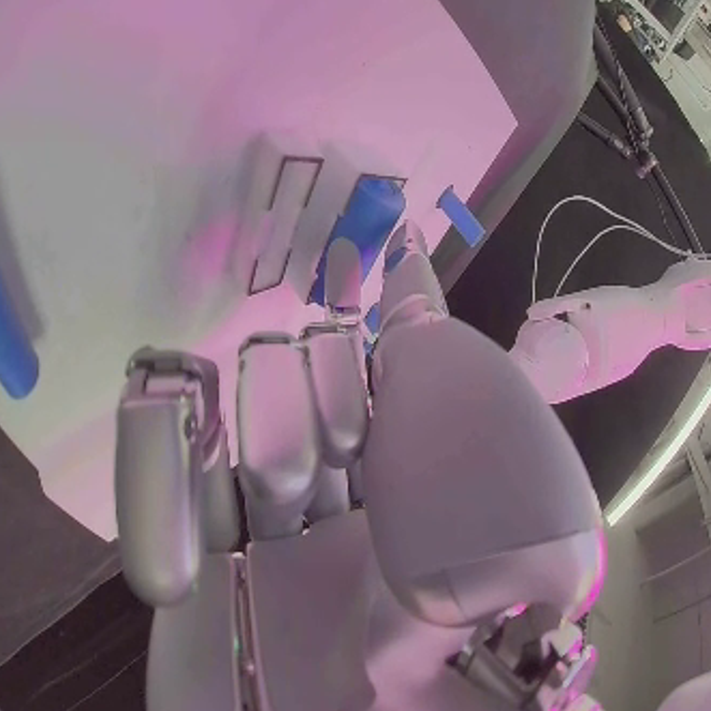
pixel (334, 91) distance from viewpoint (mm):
88
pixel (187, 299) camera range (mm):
111
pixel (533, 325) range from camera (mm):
310
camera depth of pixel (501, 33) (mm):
113
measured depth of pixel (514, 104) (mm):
192
